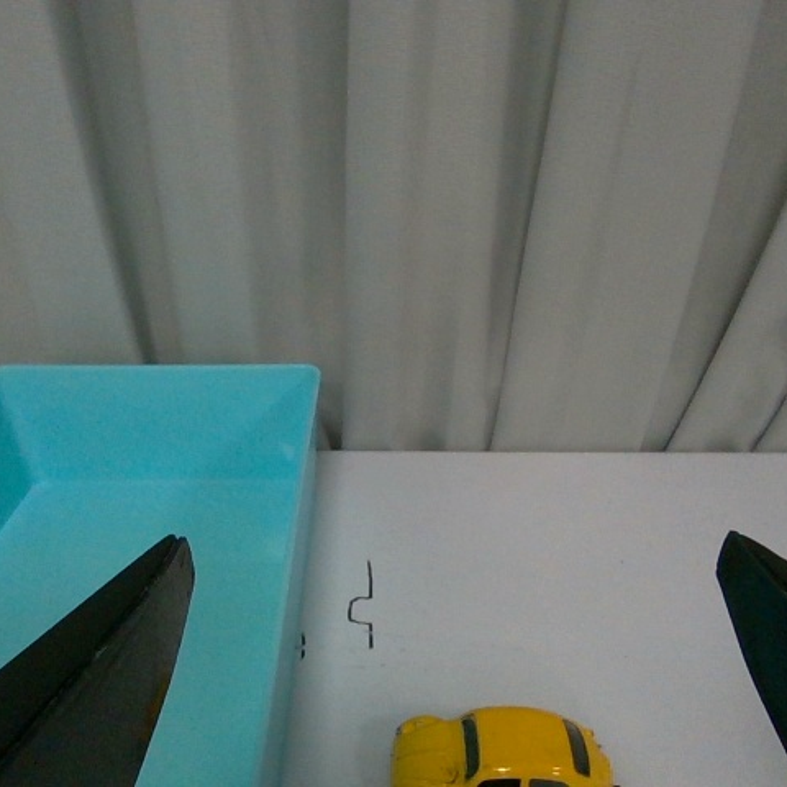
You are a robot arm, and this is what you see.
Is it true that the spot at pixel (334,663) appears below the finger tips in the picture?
yes
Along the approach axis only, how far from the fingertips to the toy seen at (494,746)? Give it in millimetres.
approx. 102 millimeters
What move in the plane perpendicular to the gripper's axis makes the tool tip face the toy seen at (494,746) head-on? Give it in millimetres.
right: 41 millimeters, down: 216 millimeters
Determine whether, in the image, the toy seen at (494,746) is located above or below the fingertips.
below
